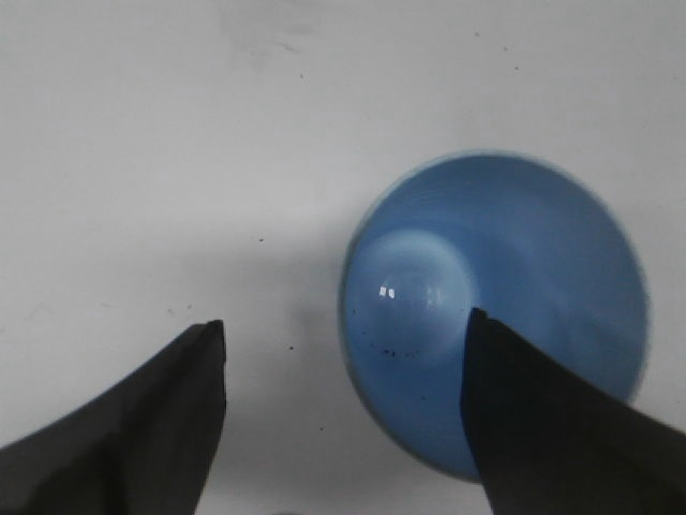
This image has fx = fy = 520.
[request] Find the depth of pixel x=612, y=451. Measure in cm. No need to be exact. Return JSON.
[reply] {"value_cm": 7}
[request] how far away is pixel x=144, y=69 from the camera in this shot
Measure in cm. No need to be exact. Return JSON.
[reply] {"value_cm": 20}
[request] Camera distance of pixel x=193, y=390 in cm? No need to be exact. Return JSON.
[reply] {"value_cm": 10}
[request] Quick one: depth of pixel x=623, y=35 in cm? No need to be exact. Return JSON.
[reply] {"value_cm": 23}
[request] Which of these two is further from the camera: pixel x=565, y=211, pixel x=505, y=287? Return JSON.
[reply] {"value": "pixel x=505, y=287"}
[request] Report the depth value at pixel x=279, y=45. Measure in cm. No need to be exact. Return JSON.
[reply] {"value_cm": 21}
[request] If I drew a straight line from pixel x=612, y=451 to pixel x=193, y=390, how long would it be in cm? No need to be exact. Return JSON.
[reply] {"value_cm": 7}
